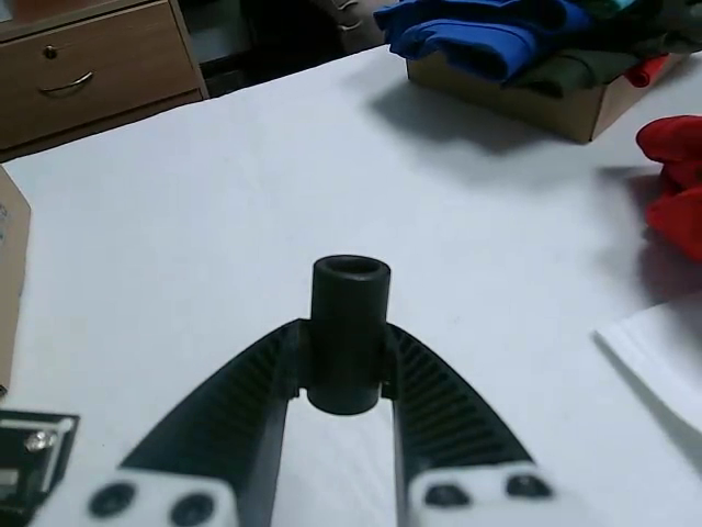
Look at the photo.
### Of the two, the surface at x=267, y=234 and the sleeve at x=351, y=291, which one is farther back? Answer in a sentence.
I'd go with the surface at x=267, y=234.

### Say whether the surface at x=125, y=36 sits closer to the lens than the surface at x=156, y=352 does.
No

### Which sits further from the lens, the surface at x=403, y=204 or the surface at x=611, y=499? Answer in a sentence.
The surface at x=403, y=204 is the more distant one.

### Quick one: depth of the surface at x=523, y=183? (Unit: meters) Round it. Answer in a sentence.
The camera is 0.29 m from the surface at x=523, y=183.

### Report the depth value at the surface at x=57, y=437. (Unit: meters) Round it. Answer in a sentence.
The depth is 0.21 m.

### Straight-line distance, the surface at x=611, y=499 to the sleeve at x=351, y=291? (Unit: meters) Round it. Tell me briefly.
About 0.13 m apart.

